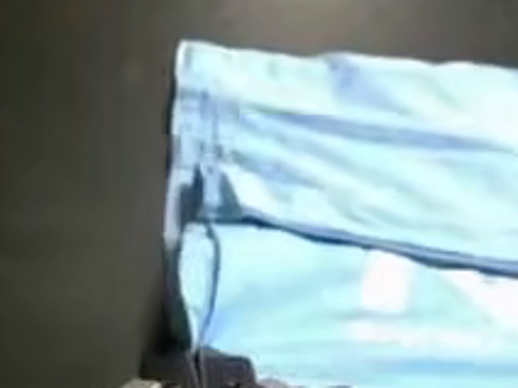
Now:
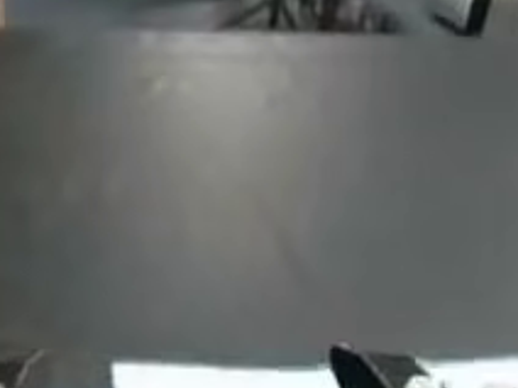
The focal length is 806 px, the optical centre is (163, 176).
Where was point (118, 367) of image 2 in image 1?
[171, 221]
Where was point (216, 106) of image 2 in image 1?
[290, 25]
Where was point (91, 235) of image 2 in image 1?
[152, 113]
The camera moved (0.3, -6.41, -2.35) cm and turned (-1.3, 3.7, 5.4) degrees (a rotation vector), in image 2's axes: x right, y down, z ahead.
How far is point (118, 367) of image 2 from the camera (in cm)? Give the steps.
Same point in image 1: (171, 221)
Lens distortion: small
With the camera's turn undone = (171, 221) rotated by (1.3, -3.7, -5.4) degrees = (122, 204)
Parallax in y = 204 − 367 = -163 px
Pixels from centre = 204 − 176 = 28 px
Depth = (focal length × move down − pixels from centre × move ahead) / parallax = (806 × (-6.41) − 28 × (-2.35)) / (-163) = (-5166.46 − (-65.8)) / (-163) = -5100.66 / (-163) = 31.3 cm
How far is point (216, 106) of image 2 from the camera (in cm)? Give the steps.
Same point in image 1: (290, 25)
Lens distortion: small
With the camera's turn undone = (290, 25) rotated by (1.3, -3.7, -5.4) degrees = (222, -2)
Parallax in y = -2 − 106 = -108 px
Pixels from centre = -2 − 176 = -178 px
Depth = (focal length × move down − pixels from centre × move ahead) / parallax = (806 × (-6.41) − (-178) × (-2.35)) / (-108) = (-5166.46 − 418.3) / (-108) = -5584.76 / (-108) = 51.7 cm
